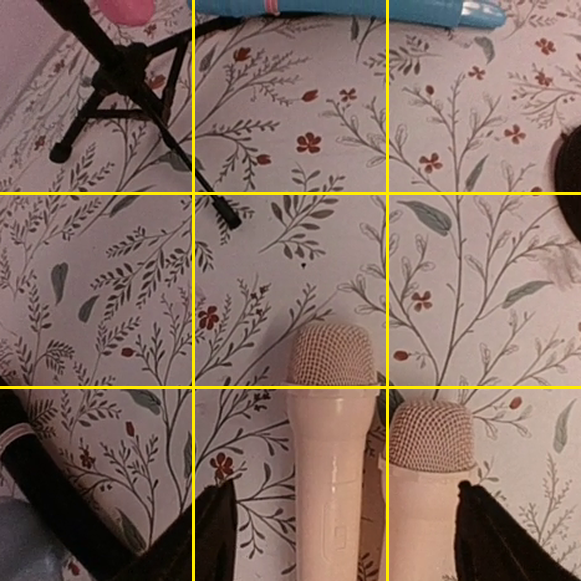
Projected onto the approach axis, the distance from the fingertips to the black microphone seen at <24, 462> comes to 8.1 centimeters.
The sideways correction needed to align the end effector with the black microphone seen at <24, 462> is 21.5 centimeters left.
